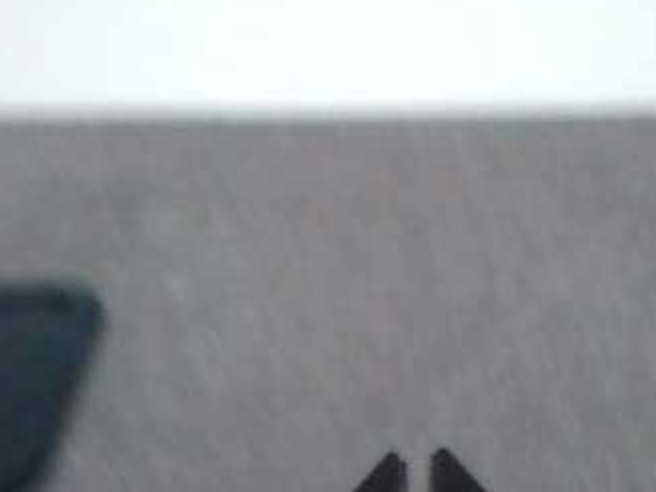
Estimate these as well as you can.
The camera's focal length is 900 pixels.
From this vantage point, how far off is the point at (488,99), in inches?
The z-distance from the camera to the point at (488,99) is 29.1in.
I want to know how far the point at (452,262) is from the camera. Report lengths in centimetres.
The estimated depth of the point at (452,262) from the camera is 52.0cm.
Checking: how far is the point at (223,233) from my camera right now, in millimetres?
The z-distance from the camera to the point at (223,233) is 551mm.
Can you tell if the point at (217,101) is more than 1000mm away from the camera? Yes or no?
No
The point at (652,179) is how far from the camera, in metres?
The depth of the point at (652,179) is 0.630m.
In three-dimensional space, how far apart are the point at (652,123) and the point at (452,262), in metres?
The segment joining the point at (652,123) and the point at (452,262) has a length of 0.315m.
